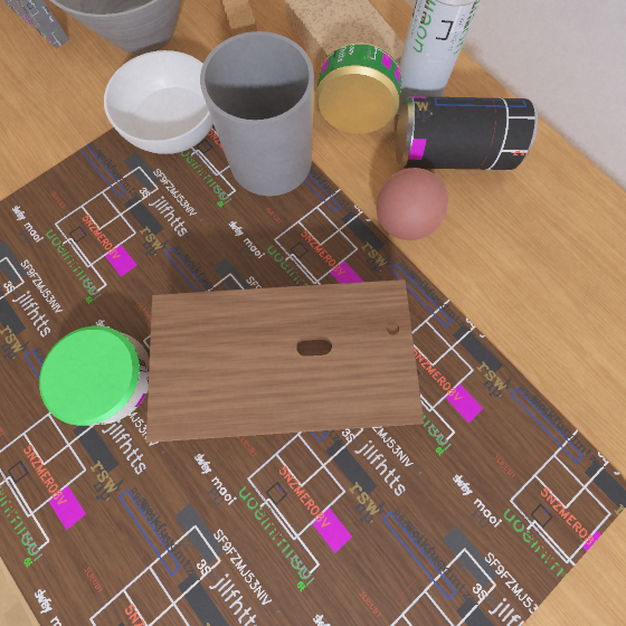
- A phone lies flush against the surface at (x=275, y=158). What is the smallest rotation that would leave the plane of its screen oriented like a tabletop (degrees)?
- 89 degrees
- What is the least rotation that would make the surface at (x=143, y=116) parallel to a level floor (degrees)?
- 0 degrees
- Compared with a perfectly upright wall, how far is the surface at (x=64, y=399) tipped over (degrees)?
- 90 degrees
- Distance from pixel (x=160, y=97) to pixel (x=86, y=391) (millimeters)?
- 331 millimetres
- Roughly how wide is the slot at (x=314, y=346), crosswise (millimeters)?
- 15 millimetres
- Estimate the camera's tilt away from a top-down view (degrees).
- 14 degrees
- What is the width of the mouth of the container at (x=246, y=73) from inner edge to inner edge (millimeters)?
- 86 millimetres
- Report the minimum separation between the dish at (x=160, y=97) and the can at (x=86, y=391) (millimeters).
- 187 millimetres
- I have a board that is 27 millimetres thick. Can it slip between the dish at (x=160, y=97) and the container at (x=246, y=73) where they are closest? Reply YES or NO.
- NO
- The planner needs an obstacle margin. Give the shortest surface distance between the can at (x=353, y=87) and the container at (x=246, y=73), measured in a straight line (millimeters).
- 19 millimetres
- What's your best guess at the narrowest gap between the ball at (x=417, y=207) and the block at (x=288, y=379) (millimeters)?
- 54 millimetres
